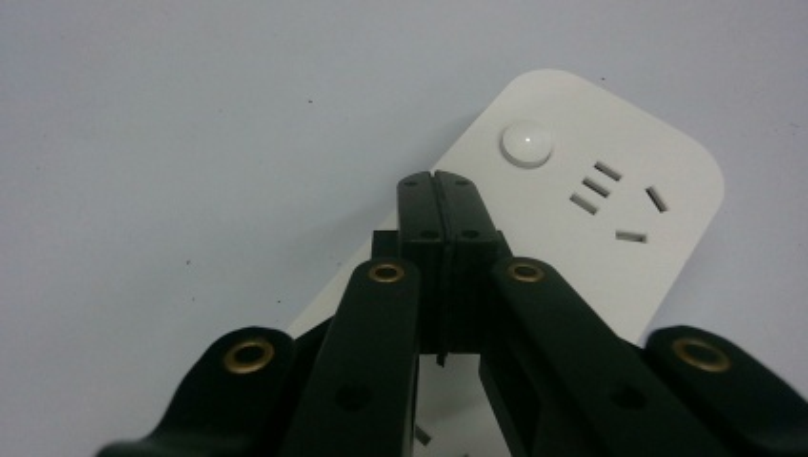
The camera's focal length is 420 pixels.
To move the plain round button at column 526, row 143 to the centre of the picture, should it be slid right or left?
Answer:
left
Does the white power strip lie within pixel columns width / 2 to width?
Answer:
yes
